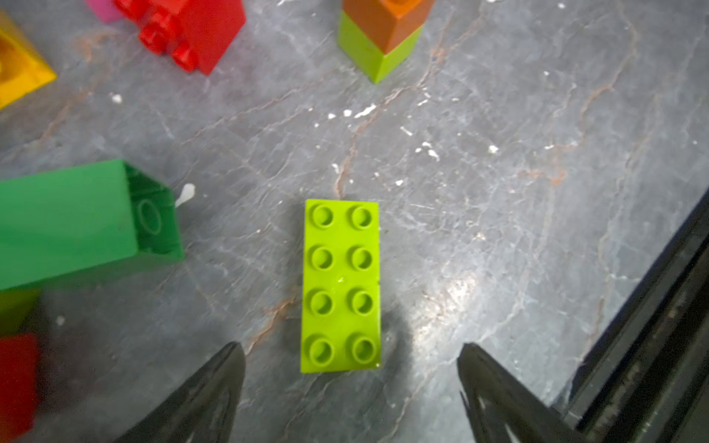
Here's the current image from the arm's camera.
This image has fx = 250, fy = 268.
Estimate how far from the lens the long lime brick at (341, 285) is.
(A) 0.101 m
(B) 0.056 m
(A)
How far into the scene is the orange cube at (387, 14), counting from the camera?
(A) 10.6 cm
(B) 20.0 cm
(A)
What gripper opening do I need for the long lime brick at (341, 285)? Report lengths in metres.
0.031 m
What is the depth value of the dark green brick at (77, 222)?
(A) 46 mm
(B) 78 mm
(B)
